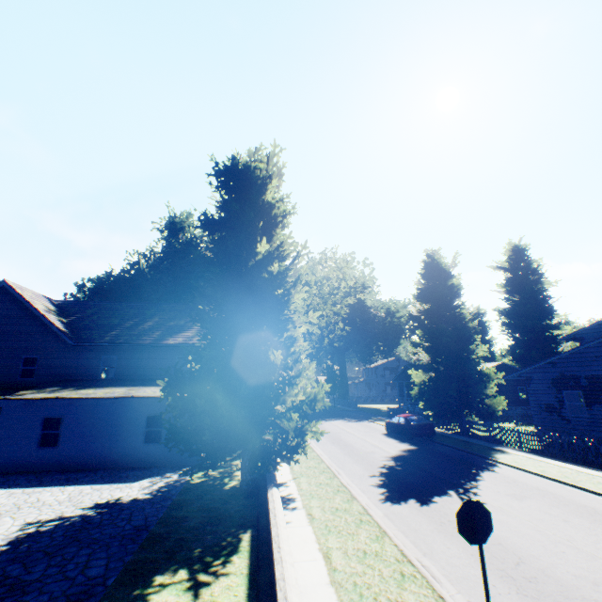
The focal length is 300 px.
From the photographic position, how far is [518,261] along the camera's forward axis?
1838 inches

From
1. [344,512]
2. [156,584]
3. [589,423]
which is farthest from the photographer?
[589,423]

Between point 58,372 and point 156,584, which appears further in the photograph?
point 58,372

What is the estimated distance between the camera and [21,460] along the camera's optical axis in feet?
48.8

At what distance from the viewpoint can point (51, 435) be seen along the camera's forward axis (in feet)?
51.0

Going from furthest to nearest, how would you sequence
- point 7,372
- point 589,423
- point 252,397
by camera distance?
point 7,372
point 589,423
point 252,397

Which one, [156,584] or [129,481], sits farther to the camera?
[129,481]

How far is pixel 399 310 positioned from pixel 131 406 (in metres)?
45.3

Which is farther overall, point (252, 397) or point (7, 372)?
point (7, 372)

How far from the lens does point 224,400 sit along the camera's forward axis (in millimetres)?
10281

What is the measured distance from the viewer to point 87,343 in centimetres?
2089

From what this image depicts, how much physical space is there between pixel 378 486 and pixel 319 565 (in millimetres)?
6300

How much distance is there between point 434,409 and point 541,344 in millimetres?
28598

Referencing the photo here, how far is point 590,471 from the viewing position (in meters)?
13.6

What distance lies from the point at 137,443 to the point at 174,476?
3.47 metres

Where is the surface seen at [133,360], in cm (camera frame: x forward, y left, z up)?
(2141, 1194, -425)

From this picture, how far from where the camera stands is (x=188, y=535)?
27.2ft

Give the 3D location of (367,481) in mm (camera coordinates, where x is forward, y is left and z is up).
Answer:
(12867, -2835, -7700)

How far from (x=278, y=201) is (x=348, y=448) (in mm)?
15746

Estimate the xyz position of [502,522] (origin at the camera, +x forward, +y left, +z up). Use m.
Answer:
(8.90, -5.96, -6.55)

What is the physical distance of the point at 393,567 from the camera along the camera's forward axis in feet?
21.6

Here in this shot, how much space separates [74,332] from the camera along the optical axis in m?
22.1

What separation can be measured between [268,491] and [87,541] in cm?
489
